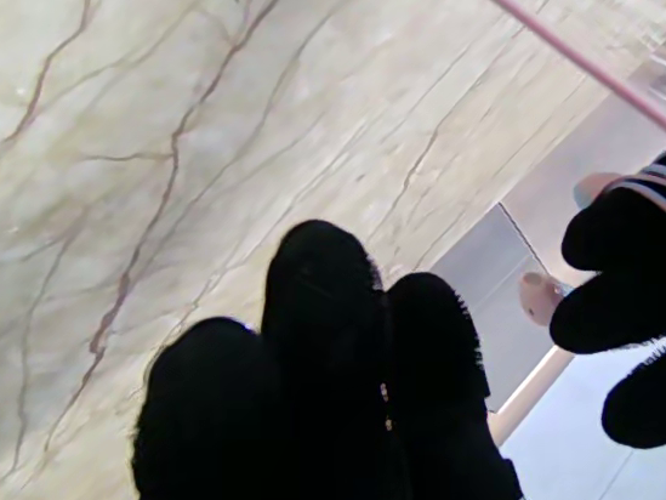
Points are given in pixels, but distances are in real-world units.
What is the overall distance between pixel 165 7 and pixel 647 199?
134mm

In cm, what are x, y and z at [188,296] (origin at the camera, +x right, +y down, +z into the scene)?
(-5.6, 2.0, 29.0)

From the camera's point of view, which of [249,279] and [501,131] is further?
[501,131]

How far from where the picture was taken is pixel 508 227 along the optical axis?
56.7cm

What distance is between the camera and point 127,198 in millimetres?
230

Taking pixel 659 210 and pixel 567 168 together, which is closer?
pixel 659 210

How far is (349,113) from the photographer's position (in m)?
0.290

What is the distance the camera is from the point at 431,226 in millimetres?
461

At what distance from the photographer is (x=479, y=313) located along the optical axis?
52.6cm

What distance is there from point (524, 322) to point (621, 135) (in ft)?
0.821

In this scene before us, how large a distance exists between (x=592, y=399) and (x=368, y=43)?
1.200 ft

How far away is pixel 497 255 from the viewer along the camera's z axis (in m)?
0.553

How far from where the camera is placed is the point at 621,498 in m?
0.465

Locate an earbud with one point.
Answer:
(541,295)

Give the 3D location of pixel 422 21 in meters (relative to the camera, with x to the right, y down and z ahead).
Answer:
(0.039, -0.096, 0.285)

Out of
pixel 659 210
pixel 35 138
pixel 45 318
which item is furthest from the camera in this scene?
pixel 45 318

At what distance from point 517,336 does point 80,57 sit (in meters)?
0.413

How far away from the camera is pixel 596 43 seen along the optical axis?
0.466 meters
